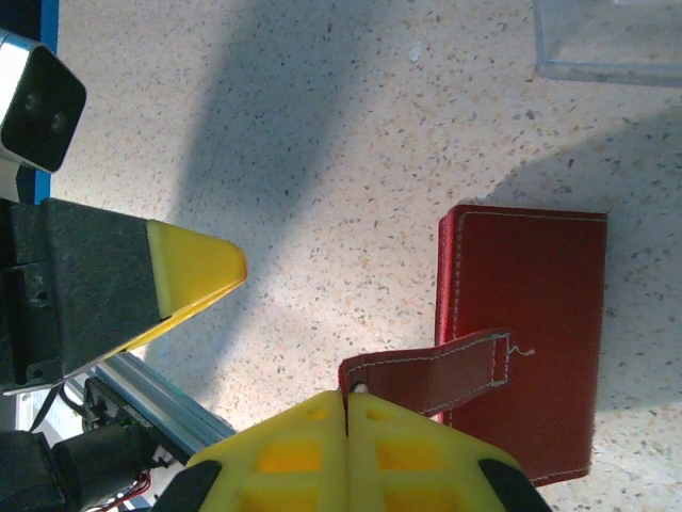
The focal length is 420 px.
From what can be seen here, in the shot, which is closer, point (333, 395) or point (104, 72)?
point (333, 395)

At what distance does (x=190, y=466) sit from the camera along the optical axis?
0.202ft

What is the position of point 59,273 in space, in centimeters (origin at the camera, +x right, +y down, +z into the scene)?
(-9.4, 0.4, 13.8)

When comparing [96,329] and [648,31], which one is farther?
[648,31]

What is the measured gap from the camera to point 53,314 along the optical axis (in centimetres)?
14.3

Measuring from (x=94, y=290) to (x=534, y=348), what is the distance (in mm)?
153

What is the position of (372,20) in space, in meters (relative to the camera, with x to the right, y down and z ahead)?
(0.017, -0.138, 0.238)

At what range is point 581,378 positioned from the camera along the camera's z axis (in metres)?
0.15

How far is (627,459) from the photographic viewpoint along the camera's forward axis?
0.18m

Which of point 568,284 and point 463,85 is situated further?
point 463,85

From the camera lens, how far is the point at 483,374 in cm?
13.4

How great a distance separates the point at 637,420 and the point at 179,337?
0.33 meters

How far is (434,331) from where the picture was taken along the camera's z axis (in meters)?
0.23

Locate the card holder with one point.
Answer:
[528,309]

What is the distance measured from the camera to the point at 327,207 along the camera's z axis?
10.42 inches

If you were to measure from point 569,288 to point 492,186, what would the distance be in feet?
0.24

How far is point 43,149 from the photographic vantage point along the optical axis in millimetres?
171

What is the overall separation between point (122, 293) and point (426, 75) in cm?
18.2
